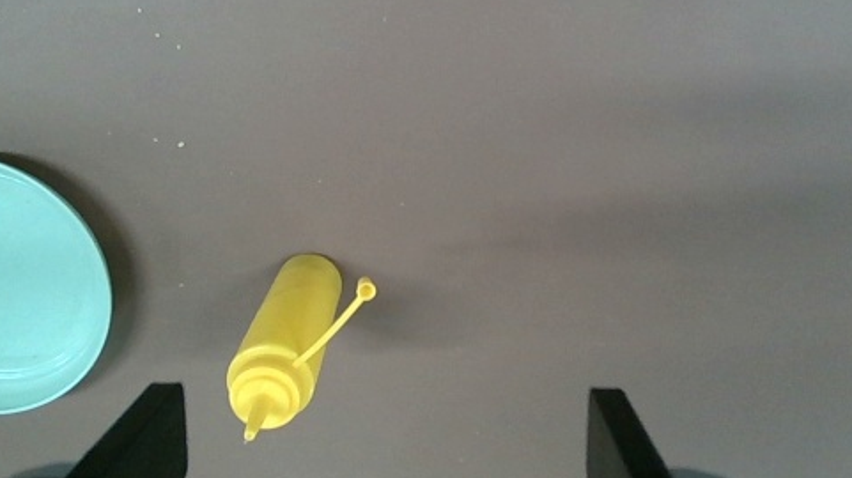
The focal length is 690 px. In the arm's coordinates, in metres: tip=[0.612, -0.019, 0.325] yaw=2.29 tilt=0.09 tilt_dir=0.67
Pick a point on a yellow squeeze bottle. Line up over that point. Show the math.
Yellow squeeze bottle: pixel (275, 369)
Where the gripper would land: (420, 144)
Offset right in the picture ≈ -0.075 m
Offset up in the picture ≈ -0.095 m
Picture right, in the arm's axes = (cos(yaw), sin(yaw)) = (cos(2.29), sin(2.29)) = (-0.659, 0.752)
Picture up, in the arm's axes = (-sin(yaw), cos(yaw)) = (-0.752, -0.659)
Move = offset right * picture right + offset up * picture up = -0.075 * (-0.659, 0.752) + (-0.095) * (-0.752, -0.659) = (0.121, 0.006) m
New position = tip + move = (0.612, -0.019) + (0.121, 0.006) = (0.733, -0.013) m
Length of the move = sqrt(0.121^2 + 0.006^2) = 0.121 m
Lined up already (within 0.02 m)? 0.121 >= 0.02, so no
